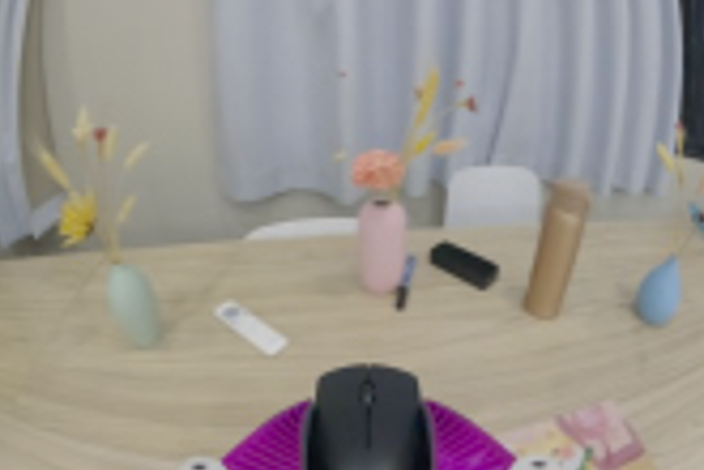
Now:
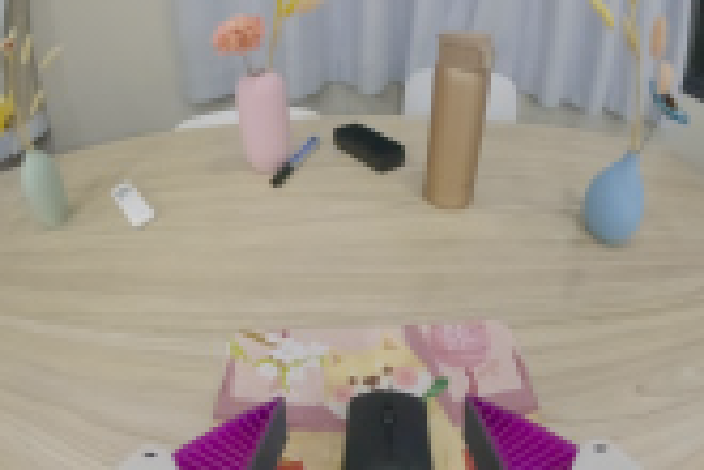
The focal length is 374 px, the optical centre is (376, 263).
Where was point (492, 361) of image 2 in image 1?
[612, 428]
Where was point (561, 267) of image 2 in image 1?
[632, 351]
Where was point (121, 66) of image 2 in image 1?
[156, 156]
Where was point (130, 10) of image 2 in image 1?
[165, 96]
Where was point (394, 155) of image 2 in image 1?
[491, 273]
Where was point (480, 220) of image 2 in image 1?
[569, 324]
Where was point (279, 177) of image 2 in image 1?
[400, 300]
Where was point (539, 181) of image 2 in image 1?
[596, 280]
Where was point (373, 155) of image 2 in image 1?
[474, 275]
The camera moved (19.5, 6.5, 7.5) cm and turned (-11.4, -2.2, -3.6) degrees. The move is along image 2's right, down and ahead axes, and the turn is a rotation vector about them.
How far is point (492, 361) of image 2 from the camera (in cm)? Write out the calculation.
Same point in image 1: (612, 428)
Lens distortion: too large to triangulate
Depth by eye ≈ 30.5 cm
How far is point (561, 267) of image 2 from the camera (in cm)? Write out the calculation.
Same point in image 1: (632, 351)
Lens distortion: too large to triangulate
Depth by eye ≈ 39.7 cm
